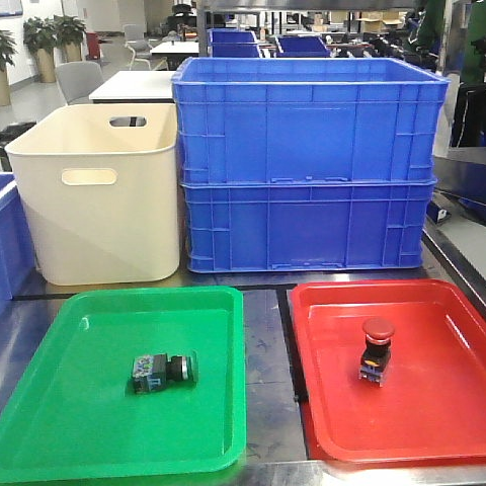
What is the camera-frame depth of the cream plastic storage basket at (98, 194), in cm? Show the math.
True span ≈ 24.2 cm
Edges: (19, 196), (178, 193)
Span in pixels = √((178 − 19)² + (196 − 193)²) = 159 px
Focal length ≈ 500 px
Distance from the camera = focal length × true span ÷ span in pixels = 500 × 24.2 ÷ 159 = 76.1 cm
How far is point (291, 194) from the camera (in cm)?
81.9
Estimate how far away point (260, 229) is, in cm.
83.9
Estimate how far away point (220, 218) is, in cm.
82.5
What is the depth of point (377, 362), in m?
0.609
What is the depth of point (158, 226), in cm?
79.1
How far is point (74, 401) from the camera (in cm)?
60.0
